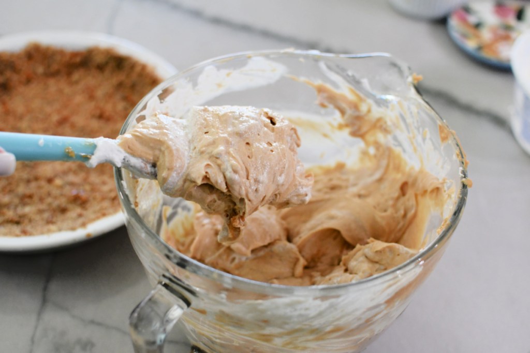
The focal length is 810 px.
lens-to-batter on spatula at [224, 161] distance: 471 mm.
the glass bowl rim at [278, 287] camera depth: 437 mm.
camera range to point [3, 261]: 601 mm.
